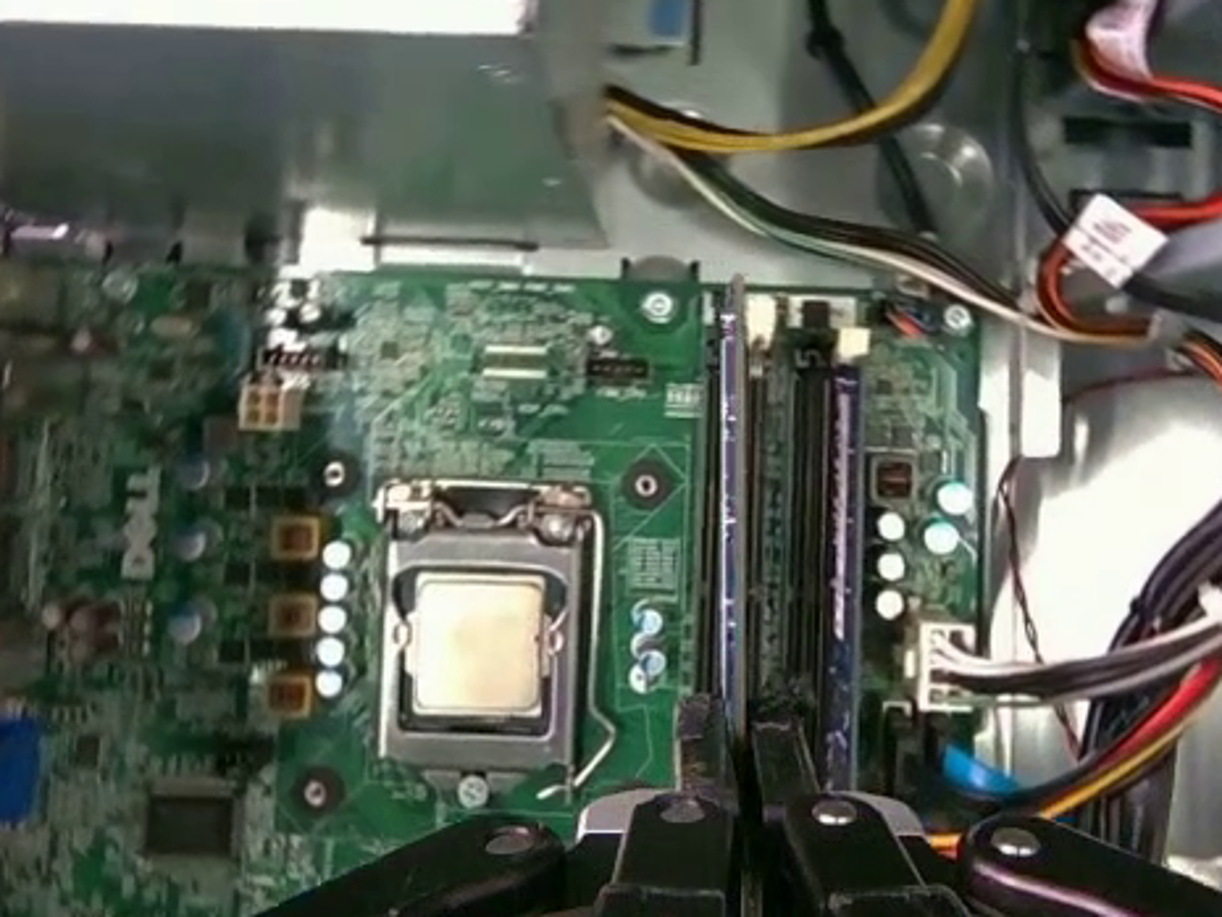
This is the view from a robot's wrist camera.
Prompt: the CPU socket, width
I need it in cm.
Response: 4.8 centimeters, roughly.

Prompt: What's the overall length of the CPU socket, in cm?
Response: I'd put the CPU socket at 6.8 centimeters.

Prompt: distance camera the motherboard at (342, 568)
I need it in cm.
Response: The motherboard at (342, 568) sits about 24.8 centimeters away.

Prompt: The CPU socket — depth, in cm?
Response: Roughly 24.3 centimeters from the viewpoint.

